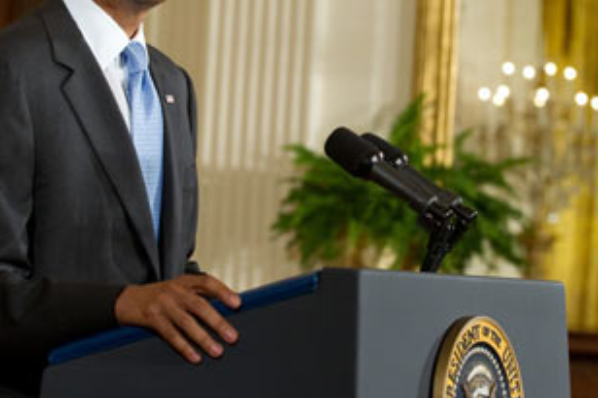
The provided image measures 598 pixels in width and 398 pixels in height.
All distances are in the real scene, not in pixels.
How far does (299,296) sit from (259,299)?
2.5 inches

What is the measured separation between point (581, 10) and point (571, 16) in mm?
36

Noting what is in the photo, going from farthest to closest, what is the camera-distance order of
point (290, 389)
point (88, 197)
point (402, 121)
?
1. point (402, 121)
2. point (88, 197)
3. point (290, 389)

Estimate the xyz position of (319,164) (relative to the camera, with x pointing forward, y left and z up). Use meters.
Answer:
(8.99, -0.06, 0.10)

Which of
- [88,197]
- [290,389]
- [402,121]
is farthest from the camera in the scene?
[402,121]

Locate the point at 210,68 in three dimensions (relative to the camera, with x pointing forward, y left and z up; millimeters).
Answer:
(9684, 281, 413)

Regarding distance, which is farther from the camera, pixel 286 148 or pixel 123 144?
pixel 286 148

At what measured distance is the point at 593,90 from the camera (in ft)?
31.3

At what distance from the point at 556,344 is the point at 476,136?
5.90 m

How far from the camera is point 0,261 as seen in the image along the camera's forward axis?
3.43m

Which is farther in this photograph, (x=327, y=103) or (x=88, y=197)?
(x=327, y=103)

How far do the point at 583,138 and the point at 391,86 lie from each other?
2.05 ft

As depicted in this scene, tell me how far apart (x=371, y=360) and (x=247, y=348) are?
6.3 inches

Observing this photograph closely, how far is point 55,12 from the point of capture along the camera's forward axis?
3845mm

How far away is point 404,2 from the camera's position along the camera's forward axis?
952 cm

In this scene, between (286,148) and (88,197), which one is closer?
(88,197)

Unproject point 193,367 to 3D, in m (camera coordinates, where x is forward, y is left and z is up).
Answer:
(3.03, 0.10, -0.17)

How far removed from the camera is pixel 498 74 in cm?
957

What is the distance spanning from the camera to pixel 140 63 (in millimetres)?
3965

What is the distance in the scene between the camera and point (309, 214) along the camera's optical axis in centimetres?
897

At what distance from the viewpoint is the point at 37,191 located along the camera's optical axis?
3.59 m

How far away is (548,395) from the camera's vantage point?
3.55m

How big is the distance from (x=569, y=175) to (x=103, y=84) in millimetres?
5819
